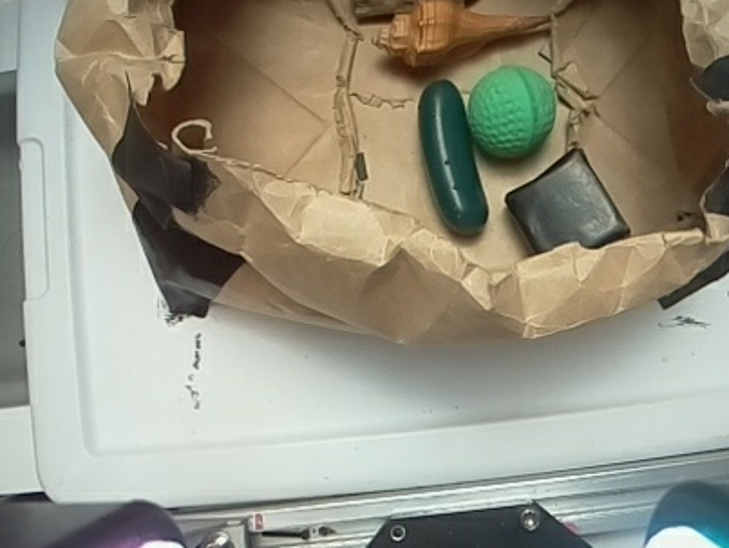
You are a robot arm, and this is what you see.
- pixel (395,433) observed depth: 11.5 in
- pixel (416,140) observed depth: 12.4 in
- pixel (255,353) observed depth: 12.0 in
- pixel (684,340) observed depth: 11.3 in
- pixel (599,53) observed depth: 12.3 in
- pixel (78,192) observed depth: 12.8 in
